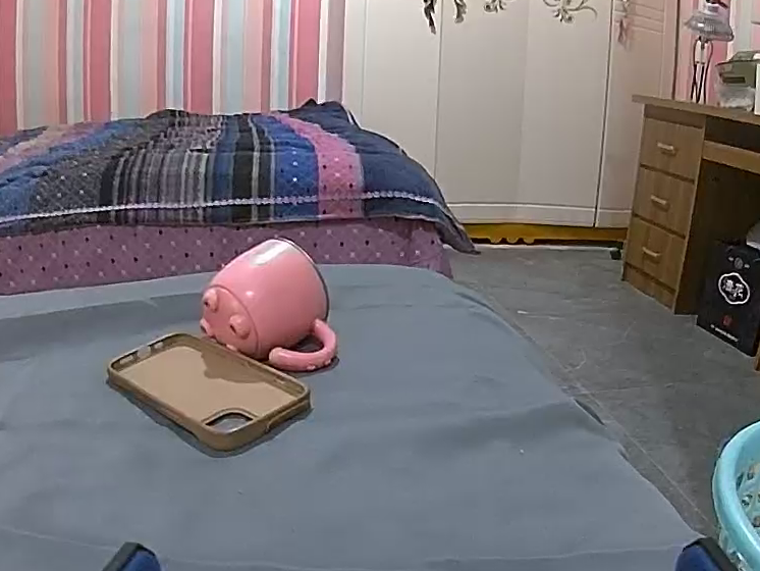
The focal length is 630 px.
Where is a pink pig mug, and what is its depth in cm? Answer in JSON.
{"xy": [266, 300], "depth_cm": 41.8}
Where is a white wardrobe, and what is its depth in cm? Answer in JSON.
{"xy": [495, 29], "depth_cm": 238.4}
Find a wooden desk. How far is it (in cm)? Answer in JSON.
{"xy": [699, 180], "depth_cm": 188.6}
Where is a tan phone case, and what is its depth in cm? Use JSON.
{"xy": [208, 391], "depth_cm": 39.1}
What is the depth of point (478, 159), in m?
2.61
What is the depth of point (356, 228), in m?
1.19
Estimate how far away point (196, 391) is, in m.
0.39
